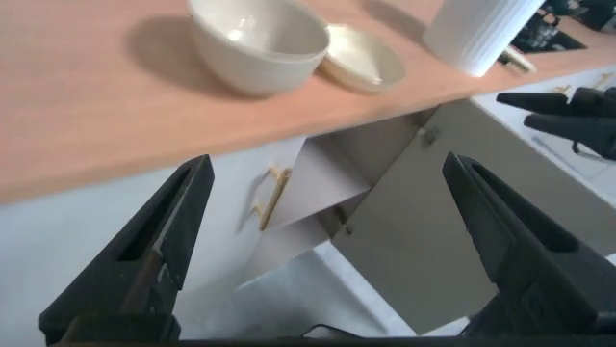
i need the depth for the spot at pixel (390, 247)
88.6 centimeters

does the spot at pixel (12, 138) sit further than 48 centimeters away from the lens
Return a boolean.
false

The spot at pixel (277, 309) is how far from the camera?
99.5 centimeters

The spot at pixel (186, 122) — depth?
27.7 centimeters

